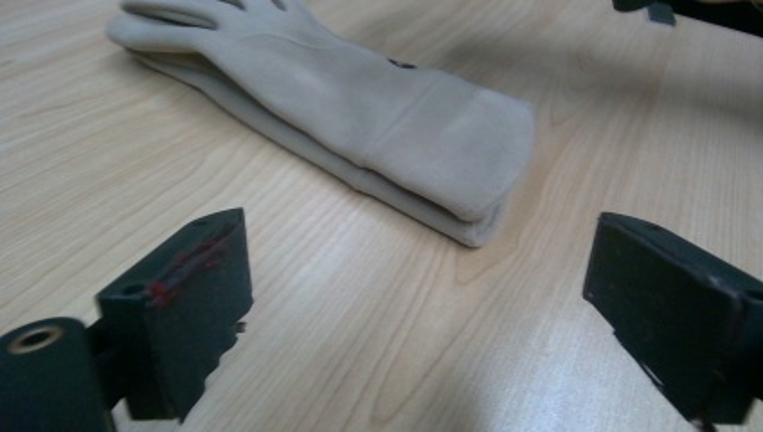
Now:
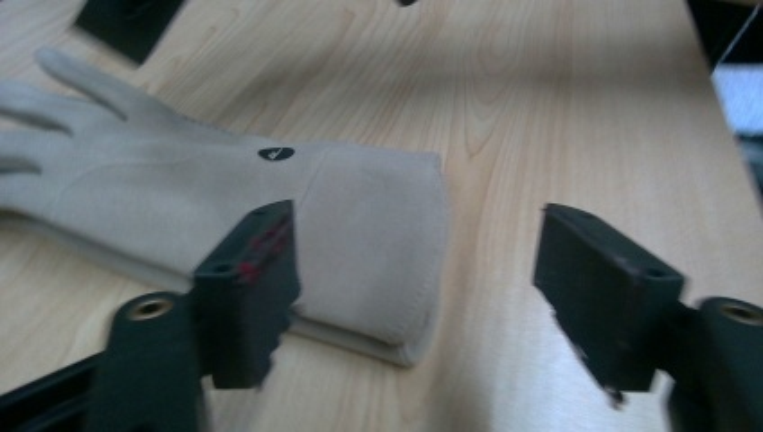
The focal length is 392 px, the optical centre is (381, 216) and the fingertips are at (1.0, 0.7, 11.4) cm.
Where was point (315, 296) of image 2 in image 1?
[411, 170]
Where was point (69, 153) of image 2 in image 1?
[241, 19]
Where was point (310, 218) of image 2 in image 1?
[419, 116]
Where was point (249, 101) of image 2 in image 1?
[369, 37]
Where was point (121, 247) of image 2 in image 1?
[261, 99]
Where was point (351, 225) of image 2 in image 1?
[450, 130]
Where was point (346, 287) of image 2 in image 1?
[437, 170]
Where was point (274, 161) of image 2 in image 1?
[400, 67]
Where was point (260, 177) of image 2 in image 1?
[386, 76]
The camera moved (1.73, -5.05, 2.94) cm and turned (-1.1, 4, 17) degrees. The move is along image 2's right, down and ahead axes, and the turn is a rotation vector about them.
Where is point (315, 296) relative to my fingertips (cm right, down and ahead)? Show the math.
Same point in image 1: (411, 170)
Lens distortion: small
Corrected for the turn = (411, 170) rotated by (1.1, -4, -17) degrees = (368, 160)
Shift in y = 160 - 296 = -136 px
Pixels from centre = 160 - 216 = -56 px
Depth = (focal length * move down - pixels from centre * move ahead) / shift = (392 * (-5.05) - (-56) * 2.94) / (-136) = (-1979.6 - (-164.64)) / (-136) = -1814.96 / (-136) = 13.3 cm
Right of the camera = (x - centre x) * depth / focal length = (315 - 381) * 13.3 / 392 = -2.2 cm
Down from the camera = (y - centre y) * depth / focal length = (296 - 216) * 13.3 / 392 = 2.7 cm
From the fingertips = (right, down, depth) - fingertips = (-2.2, 2.7, 13.3) - (1.0, 0.7, 11.4) = (-3.2, 2.0, 1.9) cm
Would closing now pinch that exact spot? no
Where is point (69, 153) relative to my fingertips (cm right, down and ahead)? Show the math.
Same point in image 1: (241, 19)
Lens distortion: small
Corrected for the turn = (241, 19) rotated by (1.1, -4, -17) degrees = (153, 59)
Shift in y = 59 - 153 = -94 px
Pixels from centre = 59 - 216 = -157 px
Depth = (focal length * move down - pixels from centre * move ahead) / shift = (392 * (-5.05) - (-157) * 2.94) / (-94) = (-1979.6 - (-461.58)) / (-94) = -1518.02 / (-94) = 16.1 cm
Right of the camera ~ -13.0 cm
Down from the camera ~ -2.6 cm
From the fingertips = (right, down, depth) - fingertips = (-13.0, -2.6, 16.1) - (1.0, 0.7, 11.4) = (-14.0, -3.3, 4.7) cm
Would closing now pinch that exact spot? no
